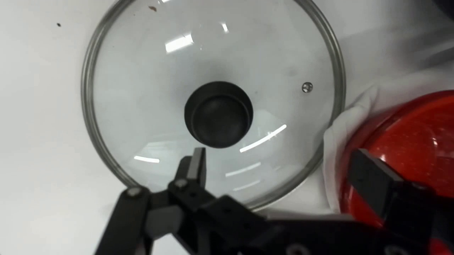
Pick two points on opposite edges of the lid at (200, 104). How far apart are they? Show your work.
True span ≈ 25.3 cm
Opposite edges: (82, 104), (343, 104)
Apparent span = 343 − 82 = 261 px
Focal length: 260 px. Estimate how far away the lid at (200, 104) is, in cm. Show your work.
Distance = focal length × true span / apparent span = 260 × 25.3 / 261 = 25.2 cm
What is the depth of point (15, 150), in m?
0.258
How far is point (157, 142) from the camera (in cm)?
26.6
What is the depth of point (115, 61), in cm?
23.8
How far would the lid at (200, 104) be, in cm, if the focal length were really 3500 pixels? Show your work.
Distance = focal length × true span / apparent span = 3500 × 25.3 / 261 = 339.3 cm
